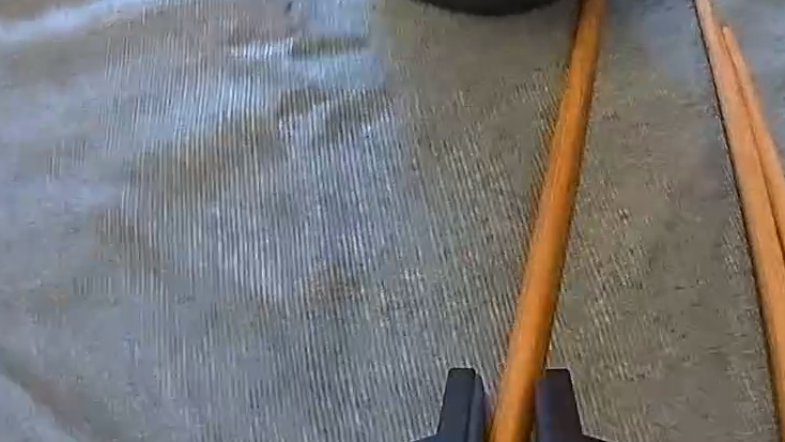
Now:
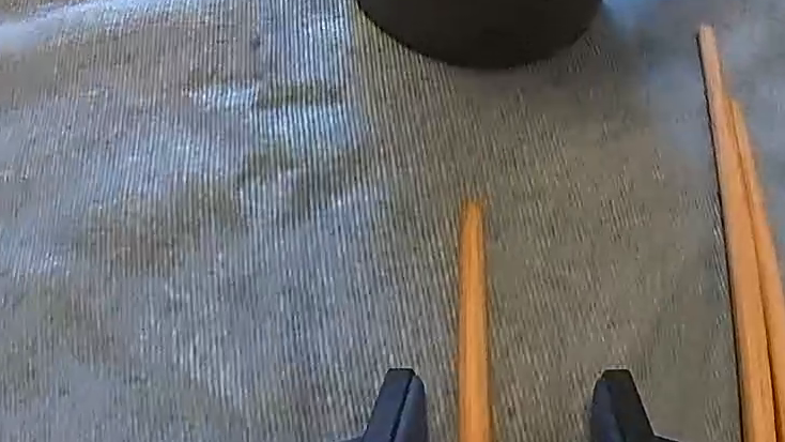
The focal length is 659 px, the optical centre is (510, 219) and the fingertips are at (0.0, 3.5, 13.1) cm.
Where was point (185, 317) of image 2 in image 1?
[230, 230]
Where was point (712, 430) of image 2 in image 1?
[733, 312]
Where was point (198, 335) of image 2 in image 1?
[241, 244]
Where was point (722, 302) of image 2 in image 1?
[730, 198]
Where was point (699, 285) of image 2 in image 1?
[707, 183]
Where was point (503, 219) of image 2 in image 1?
[518, 134]
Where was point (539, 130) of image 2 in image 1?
[547, 60]
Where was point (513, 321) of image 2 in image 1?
[532, 218]
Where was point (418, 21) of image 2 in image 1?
out of view
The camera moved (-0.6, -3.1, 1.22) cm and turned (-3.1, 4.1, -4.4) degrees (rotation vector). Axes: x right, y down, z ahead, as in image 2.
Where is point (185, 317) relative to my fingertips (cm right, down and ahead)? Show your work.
In image 1: (230, 230)
Lens distortion: too large to triangulate
Depth by eye ≈ 12.5 cm
Right of the camera ≈ -6.8 cm
Down from the camera ≈ 2.0 cm
Offset = (right, down, depth) − fingertips = (-6.8, 2.0, 12.5) − (0.0, 3.5, 13.1) = (-6.8, -1.5, -0.6) cm
If I closed now, would that point be between the fingertips? no
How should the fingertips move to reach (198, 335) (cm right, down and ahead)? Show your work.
In image 1: (241, 244)
Lens distortion: significant, but it mostly cancels in the depth
Without the rotation = (241, 244) rotated by (3.1, -4.1, 4.4) degrees = (184, 185)
Disparity in y = 185 − 335 = -150 px
Pixels from centre = 185 − 219 = -34 px
Depth = (focal length × move down − pixels from centre × move ahead) / disparity = (659 × (-3.1) − (-34) × 1.22) / (-150) = (-2042.9 − (-41.48)) / (-150) = -2001.42 / (-150) = 13.3 cm
Right of the camera ≈ -6.9 cm
Down from the camera ≈ 2.6 cm
Offset = (right, down, depth) − fingertips = (-6.9, 2.6, 13.3) − (0.0, 3.5, 13.1) = (-6.9, -0.9, 0.2) cm
If I closed now, would that point be between the fingertips? no
